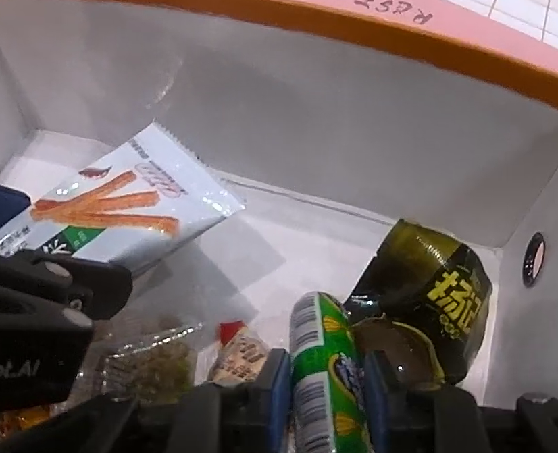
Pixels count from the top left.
### Find which of the green snack tube at column 327, row 389 and the dark green pouch at column 432, row 301 lies farther from the camera.
The dark green pouch is the farther one.

### What's the distance between the spot at column 138, row 99 and the dark green pouch at column 432, row 301?
That's roughly 160 mm.

### From the camera, how far is the spot at column 31, row 218?
168 mm.

### Can you measure the spot at column 31, row 218 to the spot at column 203, row 15?
Roughly 97 mm in a straight line.

### What depth would a depth sensor at the camera report for the spot at column 140, row 100?
I'd say 231 mm.

### From where this photo was taken, how far away is the spot at column 157, row 186?
The depth is 174 mm.

### Please tell me whether the spot at column 551, row 325 or the spot at column 138, row 99 is farther from the camera.
Probably the spot at column 138, row 99.

